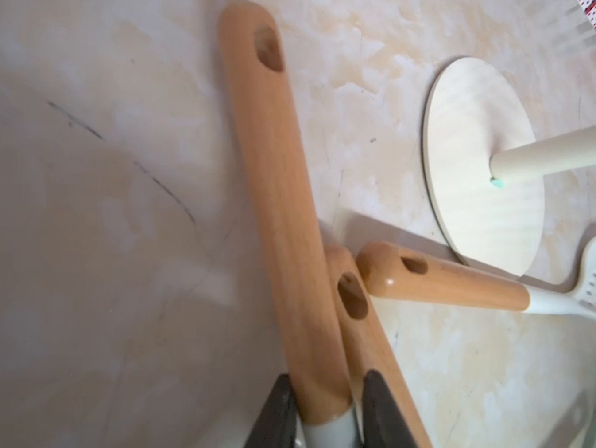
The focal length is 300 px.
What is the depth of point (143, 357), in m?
0.09
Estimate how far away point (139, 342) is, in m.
0.09
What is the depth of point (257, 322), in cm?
10.7
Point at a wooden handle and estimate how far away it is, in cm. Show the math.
Location: (274, 208)
Opposite edges: (256, 217), (314, 205)
Size in the image = √((314 - 256)² + (217 - 205)²) = 59 px
Physical size ≈ 1.8 cm
Depth = focal length × physical size / size in the image = 300 × 1.8 / 59 = 9.2 cm
